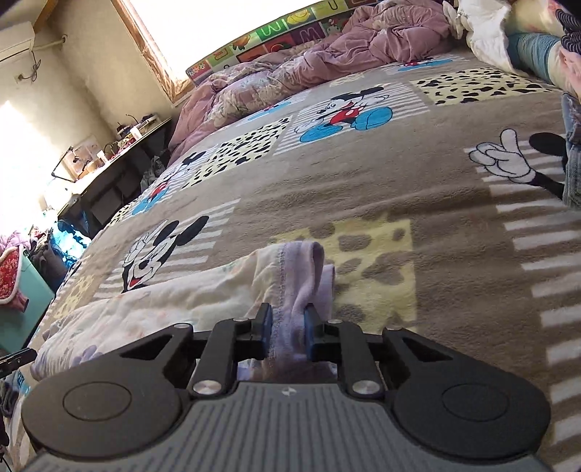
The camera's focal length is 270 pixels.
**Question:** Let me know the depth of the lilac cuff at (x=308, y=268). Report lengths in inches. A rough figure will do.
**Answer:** ~7 inches

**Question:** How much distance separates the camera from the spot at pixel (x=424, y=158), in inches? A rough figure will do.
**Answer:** ~11 inches

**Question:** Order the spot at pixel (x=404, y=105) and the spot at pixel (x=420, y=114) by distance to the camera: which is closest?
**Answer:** the spot at pixel (x=420, y=114)

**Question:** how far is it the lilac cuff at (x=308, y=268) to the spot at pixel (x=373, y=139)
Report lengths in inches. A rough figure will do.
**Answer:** ~11 inches

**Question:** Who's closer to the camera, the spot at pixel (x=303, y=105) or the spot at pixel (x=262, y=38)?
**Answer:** the spot at pixel (x=303, y=105)

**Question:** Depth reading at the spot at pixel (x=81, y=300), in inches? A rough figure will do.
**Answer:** ~17 inches

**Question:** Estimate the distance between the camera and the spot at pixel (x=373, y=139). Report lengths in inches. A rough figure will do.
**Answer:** ~14 inches

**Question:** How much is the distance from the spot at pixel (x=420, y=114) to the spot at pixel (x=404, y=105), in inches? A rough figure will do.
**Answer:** ~3 inches

